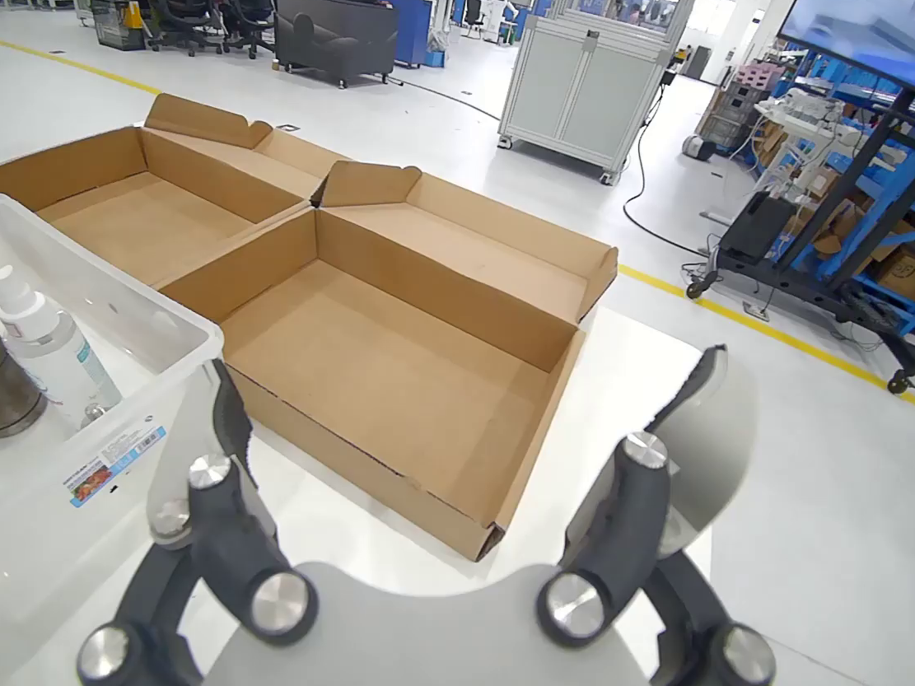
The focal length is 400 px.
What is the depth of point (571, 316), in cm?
42.2
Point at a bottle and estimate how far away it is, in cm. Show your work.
Pixel: (47, 352)
Edges: (21, 364), (75, 321)
Size in pixels = sqrt((75 - 21)**2 + (364 - 321)**2) = 69 px
True size ~ 4.2 cm
Depth = focal length * true size / size in pixels = 400 * 4.2 / 69 = 24.3 cm
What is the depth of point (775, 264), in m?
1.73
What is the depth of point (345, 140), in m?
2.34
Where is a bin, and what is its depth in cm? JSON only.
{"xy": [177, 343], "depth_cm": 29.0}
